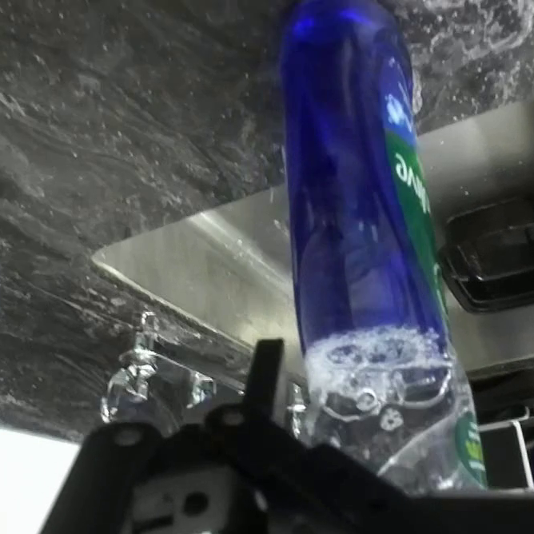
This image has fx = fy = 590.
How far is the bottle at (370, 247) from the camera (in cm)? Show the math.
True span ≈ 5.5 cm
Edges: (291, 262), (431, 236)
Span in pixels = √((431 - 291)² + (262 - 236)²) = 142 px
Distance = focal length × true span / span in pixels = 590 × 5.5 / 142 = 22.9 cm
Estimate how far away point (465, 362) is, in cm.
88.8
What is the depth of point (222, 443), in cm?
10.8
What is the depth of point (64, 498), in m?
0.092
